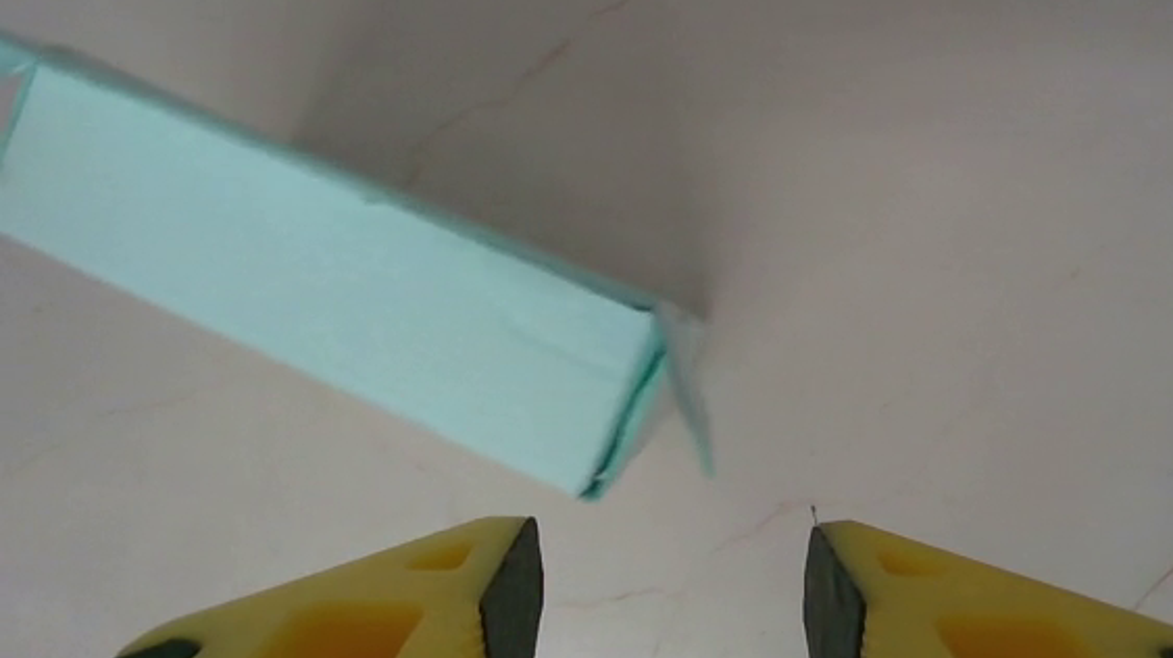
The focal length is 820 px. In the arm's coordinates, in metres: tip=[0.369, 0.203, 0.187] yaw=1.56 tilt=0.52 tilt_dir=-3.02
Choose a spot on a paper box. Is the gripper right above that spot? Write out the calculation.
Paper box: pixel (334, 275)
Where the gripper would land: (711, 393)
Gap right in the image ≈ -0.074 m
Gap up in the image ≈ 0.034 m
Image right, in the arm's axes = (cos(yaw), sin(yaw)) = (cos(1.56), sin(1.56)) = (0.011, 1.000)
Image up, in the arm's axes = (-sin(yaw), cos(yaw)) = (-1.000, 0.011)
Move = gap right × image right + gap up × image up = -0.074 × (0.011, 1.000) + 0.034 × (-1.000, 0.011) = (-0.035, -0.074) m
Target = tip + move = (0.369, 0.203) + (-0.035, -0.074) = (0.334, 0.129) m
Length of the move = √((-0.035)² + (-0.074)²) = 0.082 m
Lined up (within 0.02 m)? 0.082 ≥ 0.02, so no
